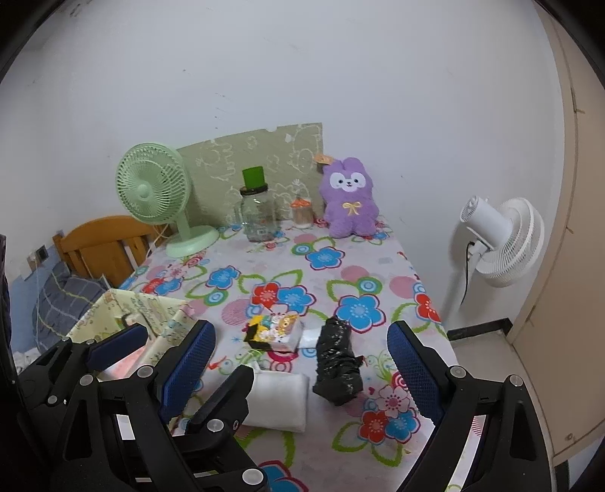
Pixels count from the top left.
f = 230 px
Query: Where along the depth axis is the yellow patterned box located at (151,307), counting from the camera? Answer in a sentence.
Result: The distance between the camera and the yellow patterned box located at (151,307) comes out to 27.6 cm.
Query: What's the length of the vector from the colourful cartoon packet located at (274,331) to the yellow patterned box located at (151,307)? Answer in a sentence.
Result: The straight-line distance between the colourful cartoon packet located at (274,331) and the yellow patterned box located at (151,307) is 17.9 cm.
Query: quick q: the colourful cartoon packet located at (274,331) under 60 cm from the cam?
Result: yes
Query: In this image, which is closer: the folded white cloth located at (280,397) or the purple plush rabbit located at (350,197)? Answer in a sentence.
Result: Of the folded white cloth located at (280,397) and the purple plush rabbit located at (350,197), nearest the camera position is the folded white cloth.
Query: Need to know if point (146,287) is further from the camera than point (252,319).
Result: yes
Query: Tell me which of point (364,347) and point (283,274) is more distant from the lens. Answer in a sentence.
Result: Of point (364,347) and point (283,274), the more remote from the camera is point (283,274).
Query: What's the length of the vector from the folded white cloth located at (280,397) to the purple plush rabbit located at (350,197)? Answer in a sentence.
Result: The folded white cloth located at (280,397) and the purple plush rabbit located at (350,197) are 45.6 cm apart.
